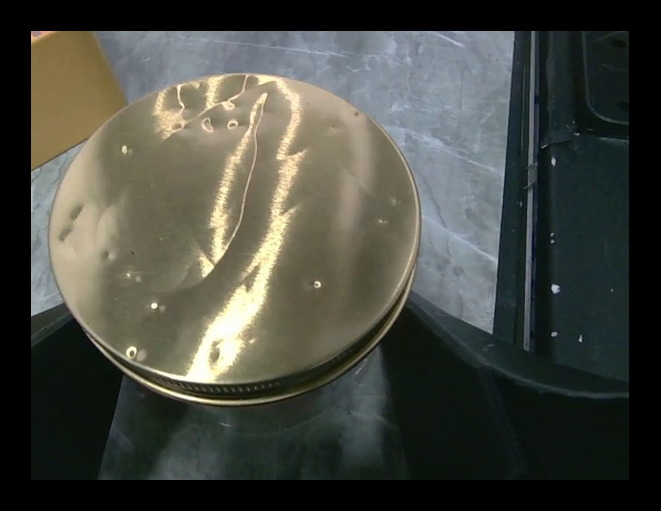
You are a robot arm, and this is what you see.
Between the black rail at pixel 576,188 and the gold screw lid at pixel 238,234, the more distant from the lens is the black rail.
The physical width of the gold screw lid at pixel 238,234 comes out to 7.6 cm.
